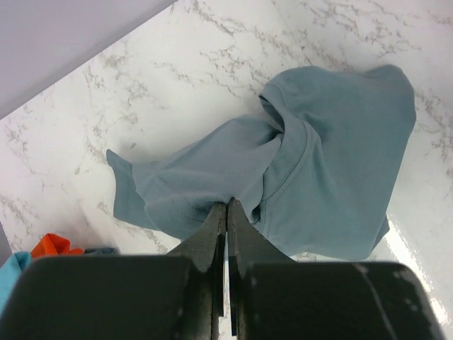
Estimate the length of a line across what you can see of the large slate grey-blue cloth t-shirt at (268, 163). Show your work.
Actual size ≈ 39.5 cm
Endpoints: (112, 166), (401, 161)
Apparent size = √((401 − 112)² + (166 − 161)²) = 289 px
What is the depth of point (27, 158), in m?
0.48
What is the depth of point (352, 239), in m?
0.32
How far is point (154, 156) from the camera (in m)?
0.43
